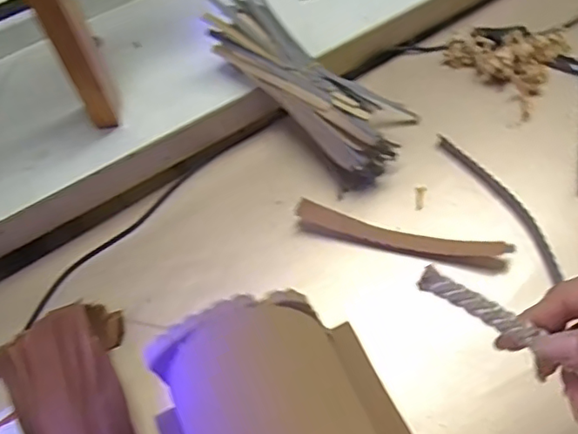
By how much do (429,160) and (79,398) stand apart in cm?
36.1

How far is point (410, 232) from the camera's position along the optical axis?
1.662 feet

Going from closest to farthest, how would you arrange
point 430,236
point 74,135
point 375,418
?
point 375,418
point 430,236
point 74,135

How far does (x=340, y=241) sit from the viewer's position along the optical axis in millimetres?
503

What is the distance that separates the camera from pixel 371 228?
1.645ft

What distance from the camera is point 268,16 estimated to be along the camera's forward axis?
0.55 metres

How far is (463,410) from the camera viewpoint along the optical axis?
1.356 feet

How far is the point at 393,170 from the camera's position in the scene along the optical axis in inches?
21.46

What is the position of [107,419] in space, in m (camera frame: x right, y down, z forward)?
(-0.125, 0.139, 0.397)

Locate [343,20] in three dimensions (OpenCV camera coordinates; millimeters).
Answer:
(60, -216, 637)

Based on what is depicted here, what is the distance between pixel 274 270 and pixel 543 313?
26.3cm

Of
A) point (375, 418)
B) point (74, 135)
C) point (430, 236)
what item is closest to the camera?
point (375, 418)

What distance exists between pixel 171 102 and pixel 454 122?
0.921ft

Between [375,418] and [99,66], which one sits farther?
[99,66]

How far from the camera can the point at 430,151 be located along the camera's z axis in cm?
54.9

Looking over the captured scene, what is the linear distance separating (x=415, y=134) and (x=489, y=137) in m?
0.07

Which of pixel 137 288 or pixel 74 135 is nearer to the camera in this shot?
pixel 137 288

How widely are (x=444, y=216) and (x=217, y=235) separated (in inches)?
8.14

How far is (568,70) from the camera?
1.914 feet

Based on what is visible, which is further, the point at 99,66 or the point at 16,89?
the point at 16,89

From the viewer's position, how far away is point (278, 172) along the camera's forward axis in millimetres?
547

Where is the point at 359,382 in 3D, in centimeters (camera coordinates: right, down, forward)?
(5.1, 12.1, 41.5)

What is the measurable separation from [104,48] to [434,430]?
499 millimetres
